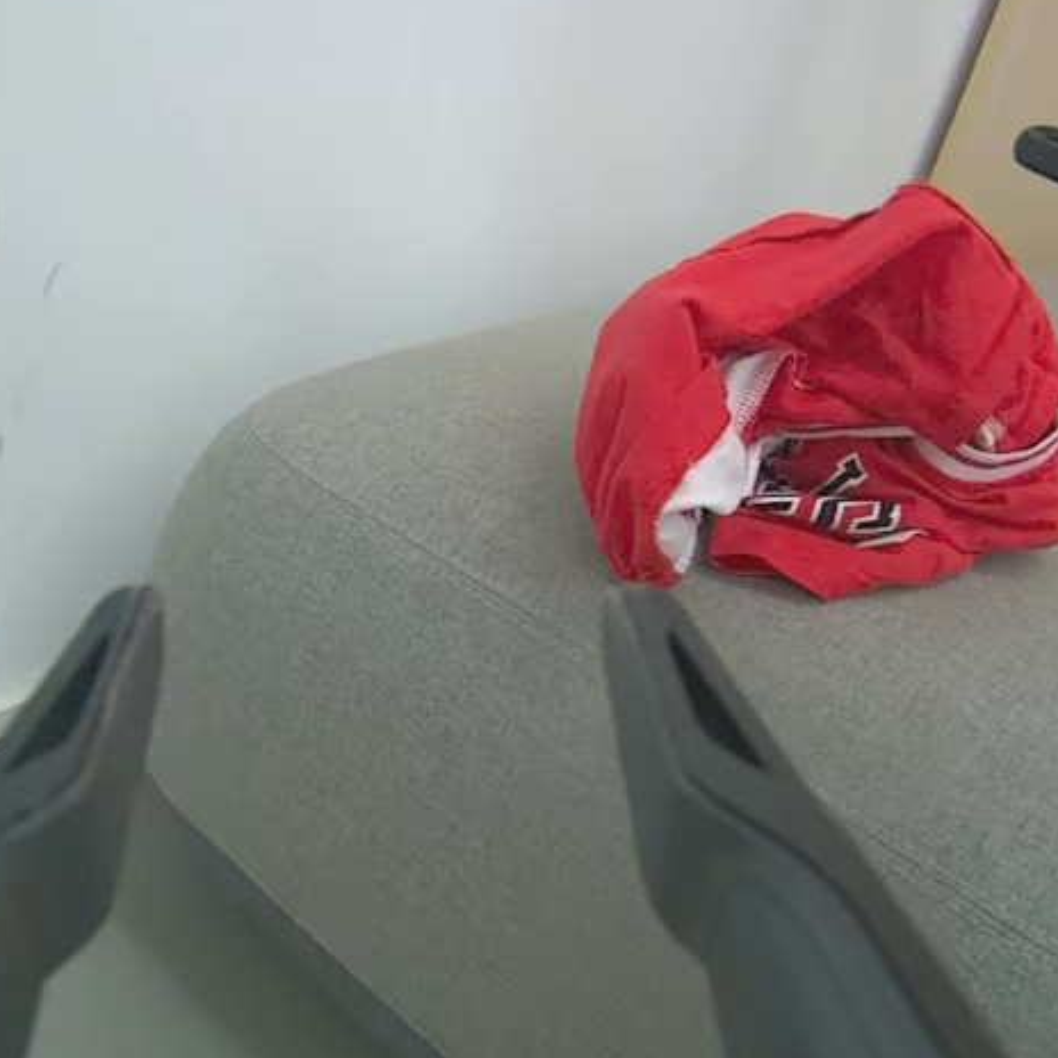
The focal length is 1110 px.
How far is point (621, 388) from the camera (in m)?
0.43
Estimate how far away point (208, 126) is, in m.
0.62
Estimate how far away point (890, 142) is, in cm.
131.6
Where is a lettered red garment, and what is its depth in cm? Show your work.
Position in the image: (833, 372)
Edges: (774, 219), (863, 589)
Size in the image = √((863 - 774)² + (589 - 219)²) = 381 px
Real size ≈ 16.8 cm
Distance = focal length · real size / size in the image = 1110 · 16.8 / 381 = 48.9 cm
